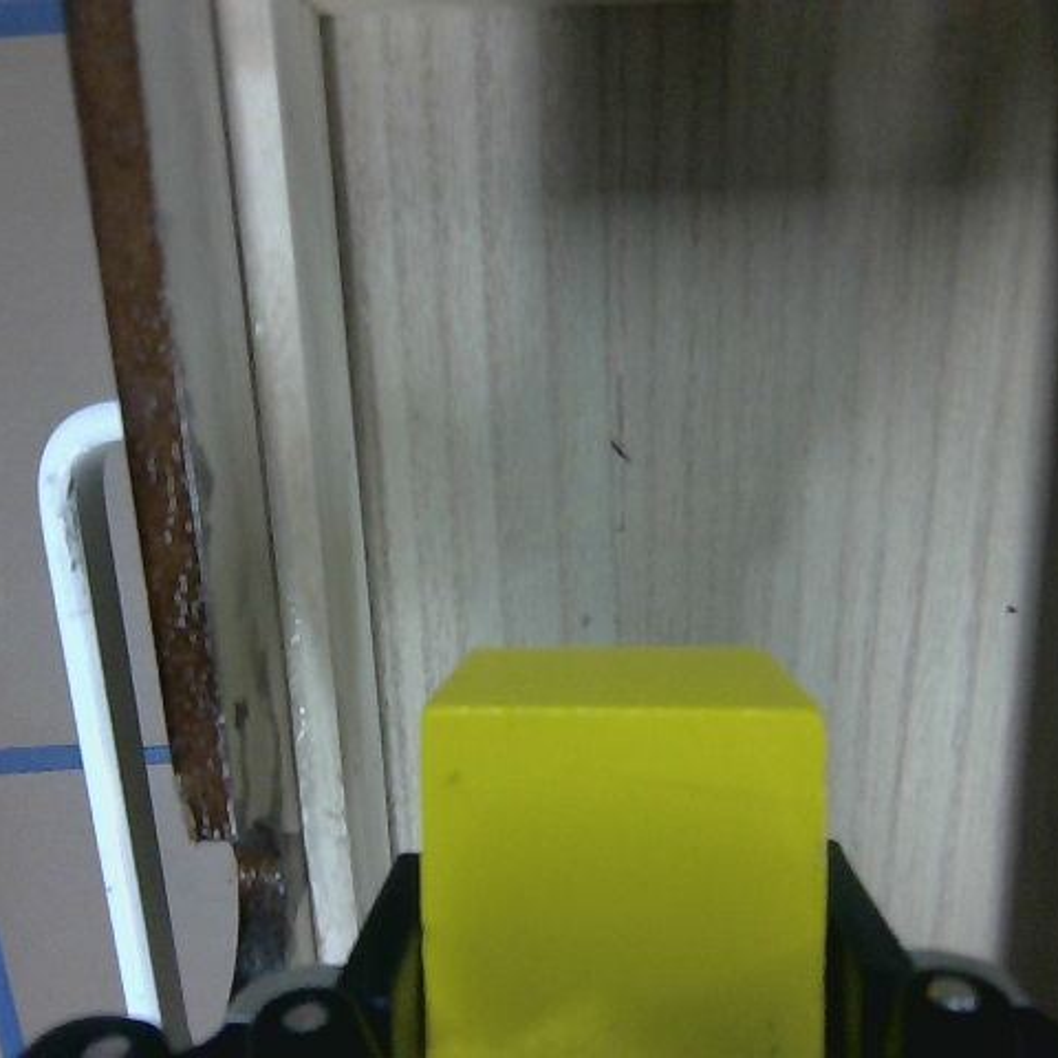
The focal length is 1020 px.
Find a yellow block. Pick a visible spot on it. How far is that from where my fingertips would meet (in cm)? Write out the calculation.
Where the fingertips would meet: at (609, 899), depth ~ 16.0 cm
Yellow block: at (624, 882), depth ~ 13.3 cm
Forward = object depth - fingertip depth = 13.3 - 16.0 = -2.7 cm
Right of the fingertips ~ 0.0 cm
Down from the fingertips ~ -1.2 cm
Distance = sqrt(forward**2 + right**2 + down**2) = sqrt((-2.7)**2 + 0.0**2 + (-1.2)**2) = 3.0 cm
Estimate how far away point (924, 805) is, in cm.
24.0
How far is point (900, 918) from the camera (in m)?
0.249
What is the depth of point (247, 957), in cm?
18.9
